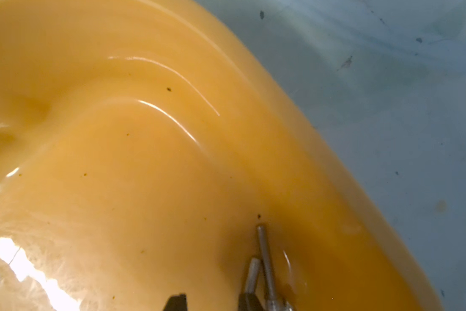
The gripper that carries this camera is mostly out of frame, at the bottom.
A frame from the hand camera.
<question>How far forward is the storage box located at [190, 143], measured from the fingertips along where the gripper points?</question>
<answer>5.2 cm</answer>
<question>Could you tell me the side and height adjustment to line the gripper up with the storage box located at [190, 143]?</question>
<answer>left 0.7 cm and up 3.1 cm</answer>
